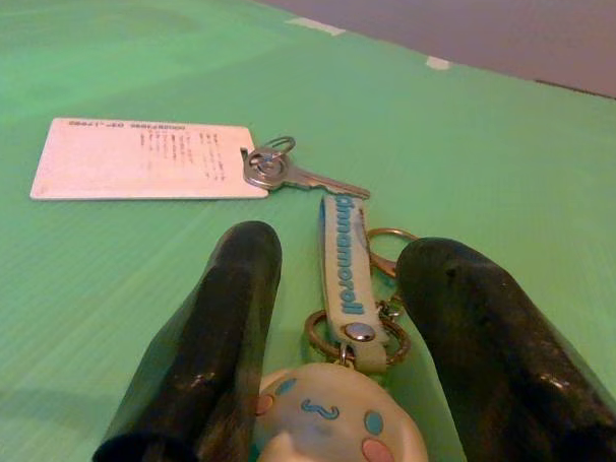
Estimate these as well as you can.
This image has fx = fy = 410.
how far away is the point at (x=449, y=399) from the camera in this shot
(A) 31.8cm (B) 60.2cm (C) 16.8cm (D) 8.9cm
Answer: D
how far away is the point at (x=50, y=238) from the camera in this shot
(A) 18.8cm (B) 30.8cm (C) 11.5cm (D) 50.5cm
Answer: C
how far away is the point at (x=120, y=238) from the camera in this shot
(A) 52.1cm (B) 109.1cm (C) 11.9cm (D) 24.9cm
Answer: C
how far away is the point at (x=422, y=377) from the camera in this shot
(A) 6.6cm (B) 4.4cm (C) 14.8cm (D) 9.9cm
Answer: D
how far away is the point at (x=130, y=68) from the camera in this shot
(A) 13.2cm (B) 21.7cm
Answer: B
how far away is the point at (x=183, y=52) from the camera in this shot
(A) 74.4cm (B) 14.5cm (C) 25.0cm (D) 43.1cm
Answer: C
